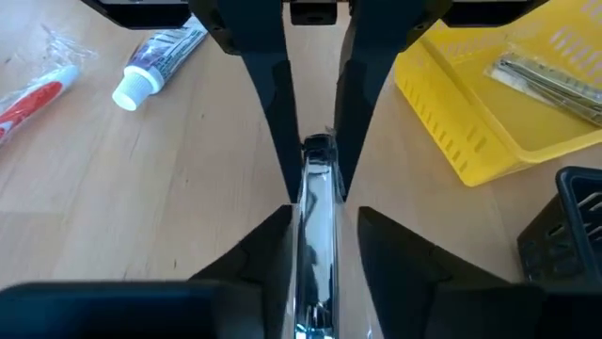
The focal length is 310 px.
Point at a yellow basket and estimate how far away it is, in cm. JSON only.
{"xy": [499, 132], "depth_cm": 13.4}
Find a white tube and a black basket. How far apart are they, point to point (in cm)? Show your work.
White tube: at (157, 59), depth ~ 19.9 cm
Black basket: at (561, 238), depth ~ 12.1 cm
Offset in the image plane ~ 22.2 cm
Depth offset = 19.9 - 12.1 = 7.8 cm
Straight-line distance = sqrt(offset in the image plane**2 + depth offset**2) = sqrt(22.2**2 + 7.8**2) = 23.5 cm
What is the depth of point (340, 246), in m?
0.16
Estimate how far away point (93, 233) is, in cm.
16.1
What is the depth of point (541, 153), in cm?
12.5
